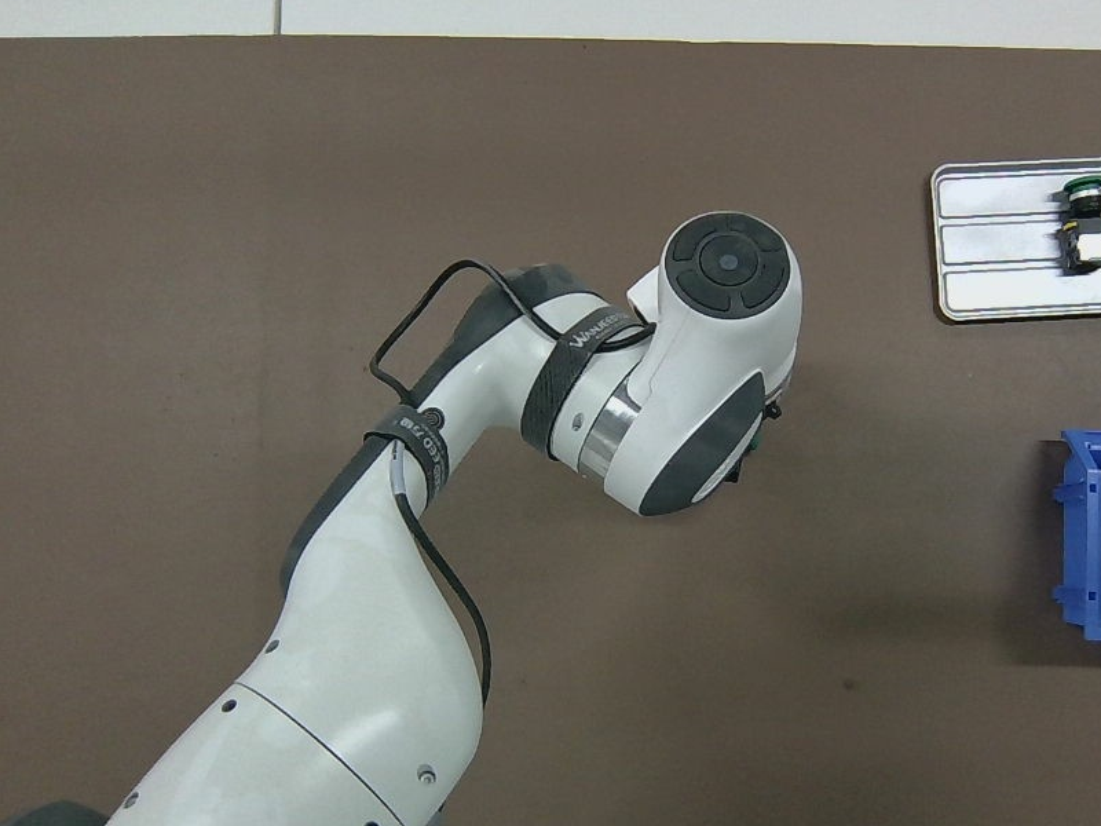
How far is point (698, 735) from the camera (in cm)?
83.6
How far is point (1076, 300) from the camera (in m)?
0.866
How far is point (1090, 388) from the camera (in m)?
0.855
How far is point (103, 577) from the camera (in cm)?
84.1
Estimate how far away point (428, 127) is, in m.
0.882
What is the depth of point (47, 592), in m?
0.838
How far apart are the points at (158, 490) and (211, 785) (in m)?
0.556
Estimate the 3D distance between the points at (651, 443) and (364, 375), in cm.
43.5
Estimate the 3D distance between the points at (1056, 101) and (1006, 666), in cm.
52.7
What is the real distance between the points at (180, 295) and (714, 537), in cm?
53.2
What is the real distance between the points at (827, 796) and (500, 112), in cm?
69.1
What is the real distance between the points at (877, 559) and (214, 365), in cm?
62.4
